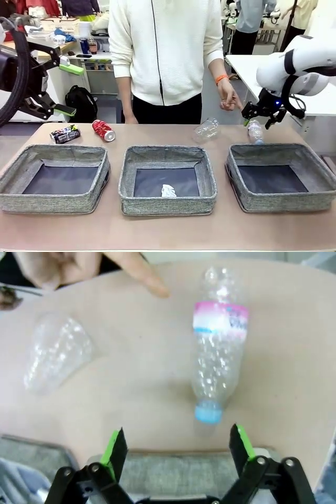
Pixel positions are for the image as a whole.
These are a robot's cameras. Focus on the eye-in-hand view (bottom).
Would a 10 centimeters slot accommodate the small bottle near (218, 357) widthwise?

Yes.

